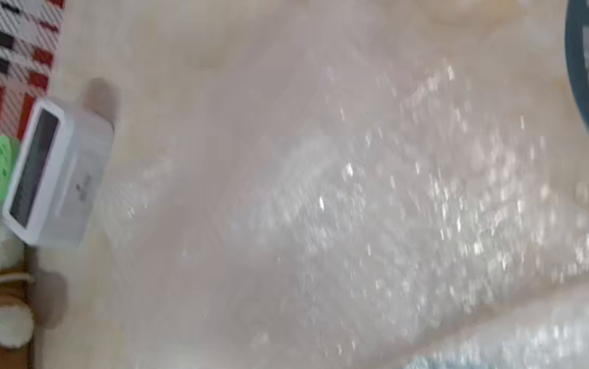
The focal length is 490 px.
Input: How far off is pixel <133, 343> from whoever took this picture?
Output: Looks like 0.469 metres.
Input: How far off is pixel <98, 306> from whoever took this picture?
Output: Looks like 0.528 metres.
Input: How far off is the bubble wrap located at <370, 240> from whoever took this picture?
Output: Looks like 0.305 metres.
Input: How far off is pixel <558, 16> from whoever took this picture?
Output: Looks like 0.261 metres.
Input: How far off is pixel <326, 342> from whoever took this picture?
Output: Looks like 0.309 metres.
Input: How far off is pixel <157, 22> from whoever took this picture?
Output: Looks like 0.578 metres.
